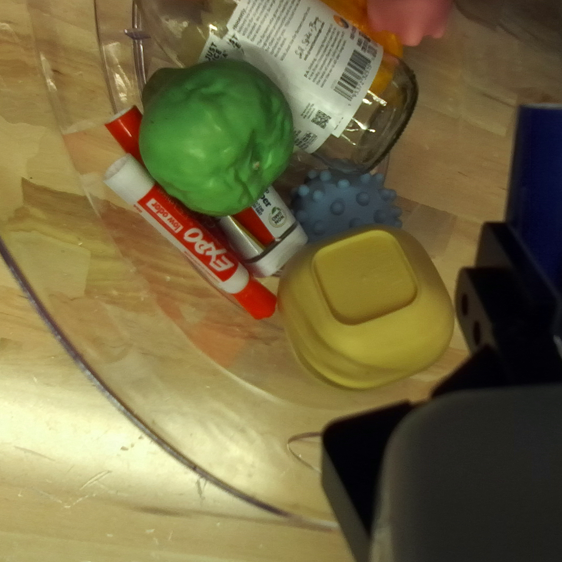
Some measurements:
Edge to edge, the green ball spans 7.1 cm.
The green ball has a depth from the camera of 23.6 cm.
